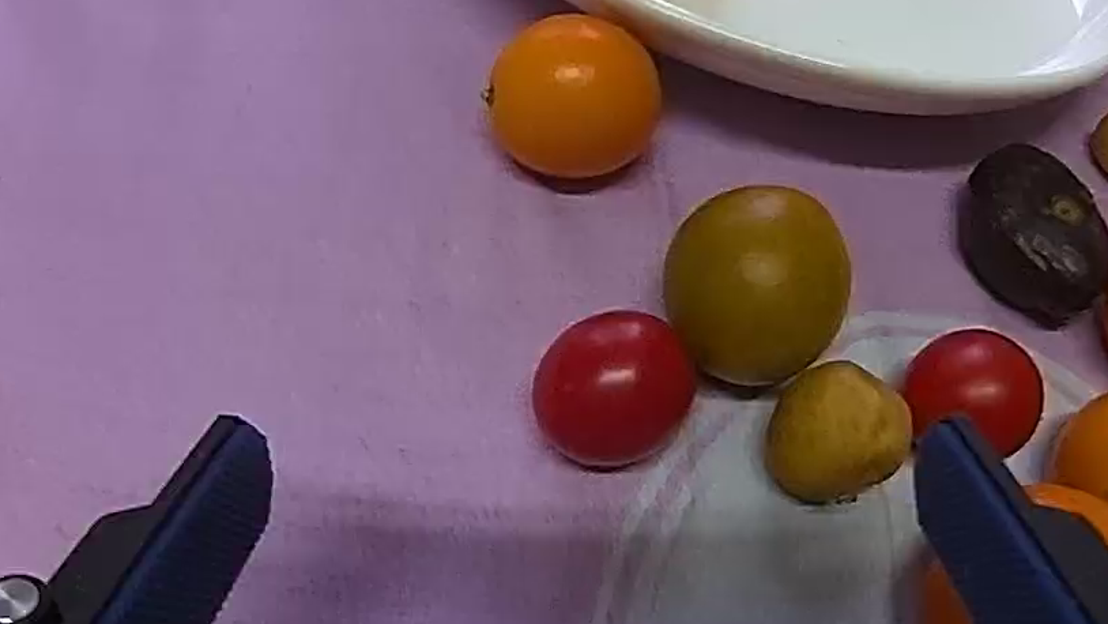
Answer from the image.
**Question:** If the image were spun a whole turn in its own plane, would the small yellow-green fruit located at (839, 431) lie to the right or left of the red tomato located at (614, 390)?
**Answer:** right

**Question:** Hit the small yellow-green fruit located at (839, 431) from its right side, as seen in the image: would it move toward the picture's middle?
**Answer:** yes

